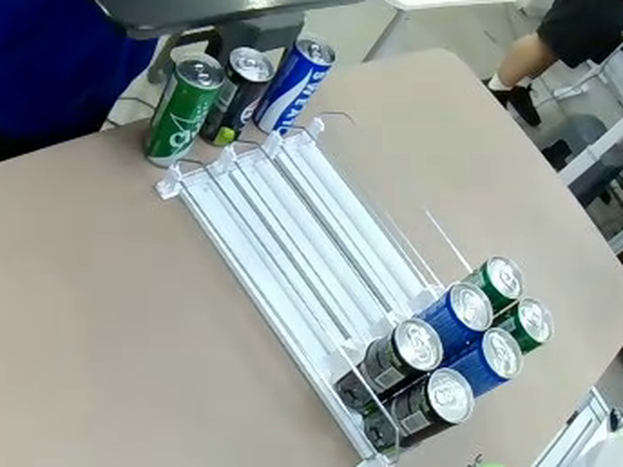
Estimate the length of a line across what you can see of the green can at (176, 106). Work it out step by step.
True size ≈ 4.8 cm
Edge pixels: (161, 99), (204, 120)
Size in pixels = √((204 - 161)² + (120 - 99)²) = 48 px
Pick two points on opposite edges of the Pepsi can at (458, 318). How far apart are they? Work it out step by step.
True size ≈ 5.2 cm
Edge pixels: (441, 297), (476, 339)
Size in pixels = √((476 - 441)² + (339 - 297)²) = 55 px
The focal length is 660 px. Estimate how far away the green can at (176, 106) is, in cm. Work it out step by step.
Distance from the camera = focal length · true size / size in pixels = 660 · 4.8 / 48 = 66.0 cm
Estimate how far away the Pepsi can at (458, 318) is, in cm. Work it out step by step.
Distance from the camera = focal length · true size / size in pixels = 660 · 5.2 / 55 = 62.4 cm
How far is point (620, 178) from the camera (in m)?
2.715
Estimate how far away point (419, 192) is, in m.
0.861
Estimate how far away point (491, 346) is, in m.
0.585
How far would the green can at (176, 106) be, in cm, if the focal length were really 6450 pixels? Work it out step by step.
Distance from the camera = focal length · true size / size in pixels = 6450 · 4.8 / 48 = 645.0 cm
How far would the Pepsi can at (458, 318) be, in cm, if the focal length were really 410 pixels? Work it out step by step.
Distance from the camera = focal length · true size / size in pixels = 410 · 5.2 / 55 = 38.8 cm
